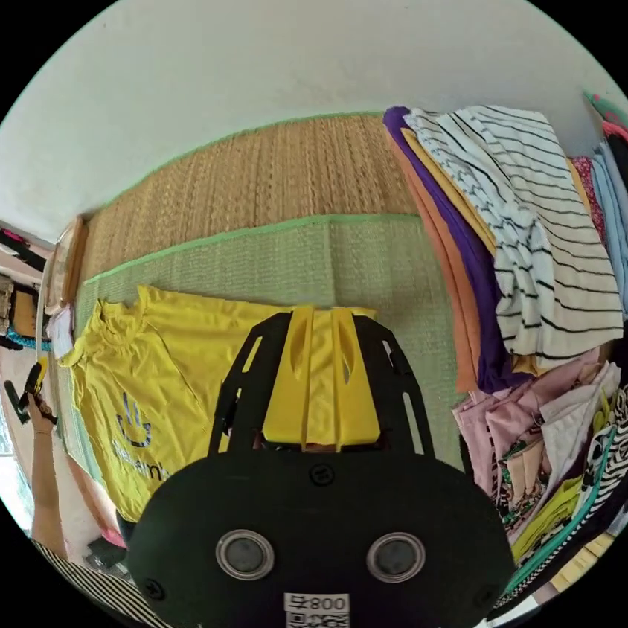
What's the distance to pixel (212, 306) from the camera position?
Approximately 36.2 centimetres
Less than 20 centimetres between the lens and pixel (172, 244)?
No
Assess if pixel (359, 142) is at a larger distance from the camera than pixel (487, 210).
Yes
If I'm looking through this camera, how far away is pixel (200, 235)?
Approximately 39.5 centimetres
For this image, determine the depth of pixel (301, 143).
Approximately 37.8 centimetres
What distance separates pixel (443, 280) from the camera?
Approximately 29.9 centimetres
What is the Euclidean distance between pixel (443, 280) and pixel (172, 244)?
Approximately 56.7 centimetres
